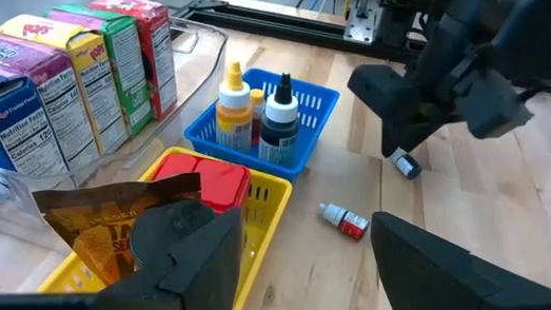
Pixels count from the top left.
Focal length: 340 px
What's the range from the camera to the point at (371, 287), in cm?
The camera is 27 centimetres from the point at (371, 287).
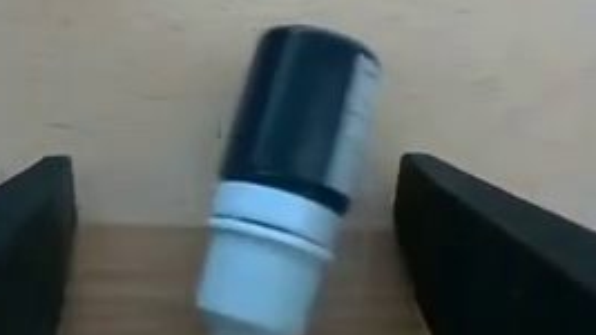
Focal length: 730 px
What's the range from the camera to the point at (77, 144), in cm?
The camera is 11 centimetres from the point at (77, 144).
